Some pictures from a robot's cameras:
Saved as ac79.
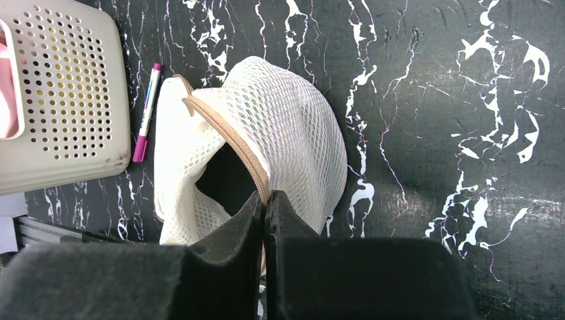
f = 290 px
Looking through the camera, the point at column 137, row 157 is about 40.0 centimetres away.
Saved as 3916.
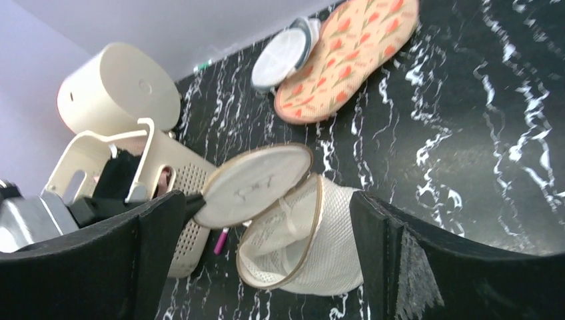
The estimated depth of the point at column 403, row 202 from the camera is 40.1 centimetres.
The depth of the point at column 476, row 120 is 39.3 centimetres.
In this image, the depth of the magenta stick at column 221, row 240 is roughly 54.0 centimetres.
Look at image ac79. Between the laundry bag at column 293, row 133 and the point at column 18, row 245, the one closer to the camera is the laundry bag at column 293, row 133.
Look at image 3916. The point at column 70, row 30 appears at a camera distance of 84.7 centimetres.
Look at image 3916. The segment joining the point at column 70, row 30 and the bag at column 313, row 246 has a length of 98.2 centimetres.
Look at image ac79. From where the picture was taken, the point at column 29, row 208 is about 64.4 centimetres away.
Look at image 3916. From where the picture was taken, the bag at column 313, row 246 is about 30.1 centimetres away.
